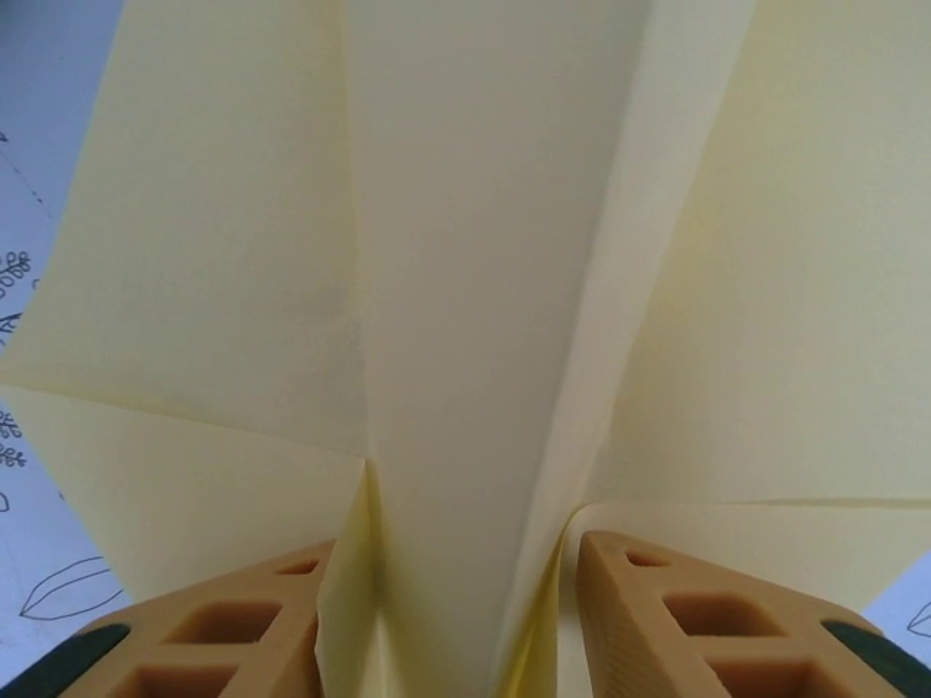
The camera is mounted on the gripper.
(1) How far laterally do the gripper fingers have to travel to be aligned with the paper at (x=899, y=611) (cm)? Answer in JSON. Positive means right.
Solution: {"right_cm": 7.4}
